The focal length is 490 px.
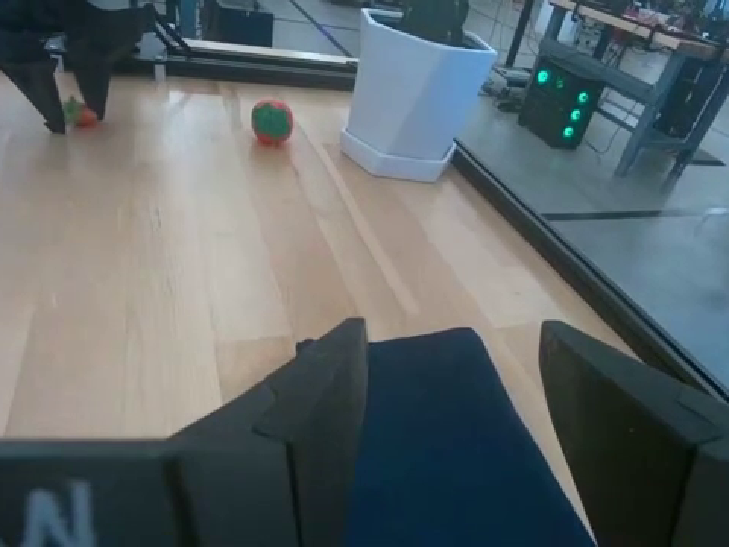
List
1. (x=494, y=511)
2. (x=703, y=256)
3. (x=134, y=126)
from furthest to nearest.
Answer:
(x=703, y=256) > (x=134, y=126) > (x=494, y=511)

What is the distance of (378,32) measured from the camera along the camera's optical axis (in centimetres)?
45.5

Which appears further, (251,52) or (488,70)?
(251,52)

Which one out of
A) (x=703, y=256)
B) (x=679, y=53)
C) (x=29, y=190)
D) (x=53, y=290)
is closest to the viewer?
(x=53, y=290)

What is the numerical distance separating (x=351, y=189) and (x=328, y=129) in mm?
150

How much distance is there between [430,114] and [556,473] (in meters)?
0.345

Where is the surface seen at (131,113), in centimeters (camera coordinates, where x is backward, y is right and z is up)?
(-54.2, -24.6, 17.0)

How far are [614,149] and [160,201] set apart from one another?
11.229 ft

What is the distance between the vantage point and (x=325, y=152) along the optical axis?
54.9 centimetres

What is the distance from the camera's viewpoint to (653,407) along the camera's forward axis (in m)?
0.065

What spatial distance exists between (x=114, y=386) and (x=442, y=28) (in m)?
0.409

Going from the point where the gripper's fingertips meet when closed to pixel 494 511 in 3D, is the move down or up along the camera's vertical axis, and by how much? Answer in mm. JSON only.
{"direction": "down", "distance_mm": 92}

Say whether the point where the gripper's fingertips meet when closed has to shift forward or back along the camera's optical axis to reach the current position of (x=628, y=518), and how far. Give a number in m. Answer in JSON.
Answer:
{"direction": "back", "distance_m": 0.039}

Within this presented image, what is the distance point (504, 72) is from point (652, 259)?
6.610ft

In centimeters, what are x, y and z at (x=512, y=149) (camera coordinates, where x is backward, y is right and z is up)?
(-299.4, 91.8, 76.4)

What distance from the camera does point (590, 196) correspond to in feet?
8.573

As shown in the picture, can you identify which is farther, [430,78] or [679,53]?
[679,53]

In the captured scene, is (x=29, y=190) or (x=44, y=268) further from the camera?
(x=29, y=190)

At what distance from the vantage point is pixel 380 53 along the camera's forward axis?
1.522ft

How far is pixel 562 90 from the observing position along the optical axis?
3132mm

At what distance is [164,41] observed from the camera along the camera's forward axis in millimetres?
660

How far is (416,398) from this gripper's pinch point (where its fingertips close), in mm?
167

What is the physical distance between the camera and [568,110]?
10.180 feet

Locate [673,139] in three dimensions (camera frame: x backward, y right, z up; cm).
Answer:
(-303.8, 200.2, 87.0)

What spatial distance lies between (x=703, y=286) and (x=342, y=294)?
7.394ft

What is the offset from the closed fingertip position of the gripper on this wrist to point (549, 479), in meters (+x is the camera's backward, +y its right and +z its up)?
(-0.134, 0.074, -0.085)

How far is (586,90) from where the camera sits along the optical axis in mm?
3015
